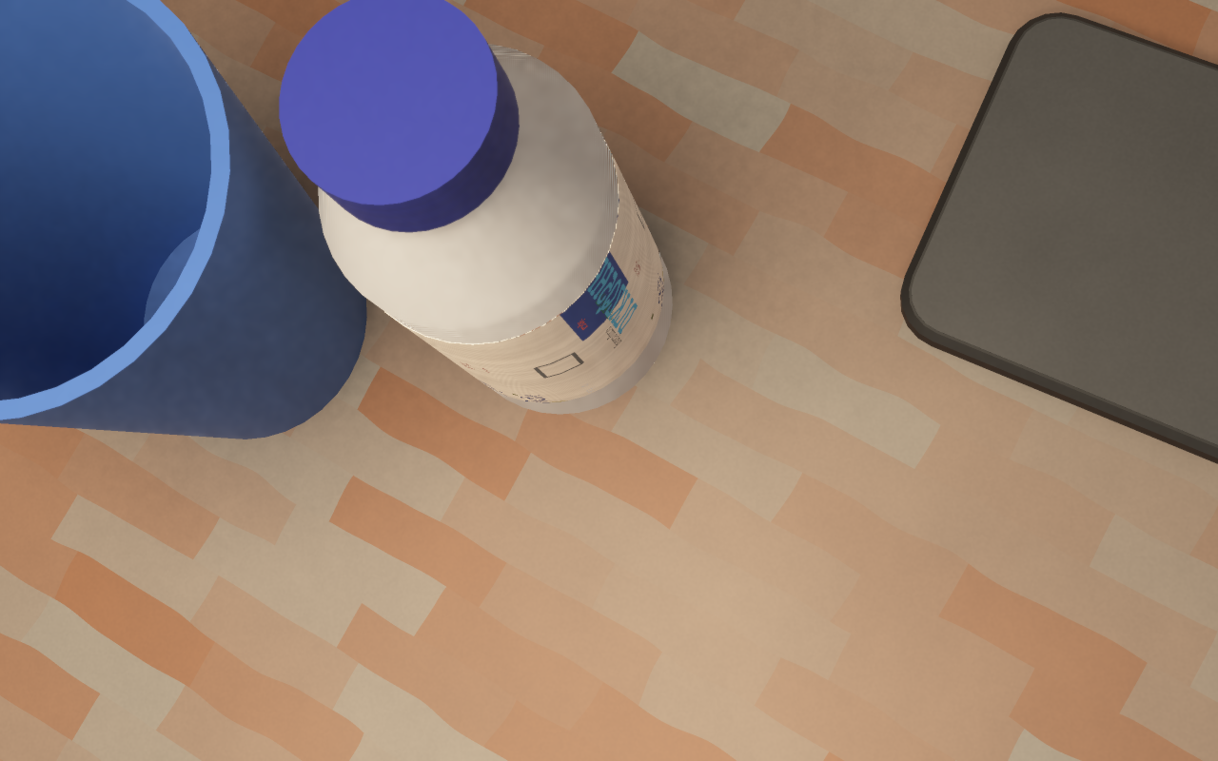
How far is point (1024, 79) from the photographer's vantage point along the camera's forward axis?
0.978ft

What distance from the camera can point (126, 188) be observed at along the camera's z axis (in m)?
0.302

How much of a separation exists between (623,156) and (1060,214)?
9.1cm

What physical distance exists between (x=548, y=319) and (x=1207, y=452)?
133mm

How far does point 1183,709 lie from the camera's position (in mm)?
280

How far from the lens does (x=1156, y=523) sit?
28.7 cm

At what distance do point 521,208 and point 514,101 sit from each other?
16mm

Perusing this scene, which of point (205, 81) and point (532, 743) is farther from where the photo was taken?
point (532, 743)

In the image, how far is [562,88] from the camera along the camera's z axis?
22.7 centimetres

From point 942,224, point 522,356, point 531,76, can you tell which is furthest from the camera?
point 942,224

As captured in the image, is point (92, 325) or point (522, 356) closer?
point (522, 356)

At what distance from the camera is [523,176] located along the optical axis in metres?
0.210

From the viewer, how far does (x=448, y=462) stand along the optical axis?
0.312 meters

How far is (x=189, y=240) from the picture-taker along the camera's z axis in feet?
1.071

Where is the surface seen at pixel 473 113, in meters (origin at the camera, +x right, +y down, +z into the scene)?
(-0.018, -0.035, 0.193)

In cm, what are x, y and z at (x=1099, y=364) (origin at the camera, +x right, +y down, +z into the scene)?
(9.5, -0.3, 28.6)

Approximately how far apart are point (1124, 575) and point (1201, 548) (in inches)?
0.60
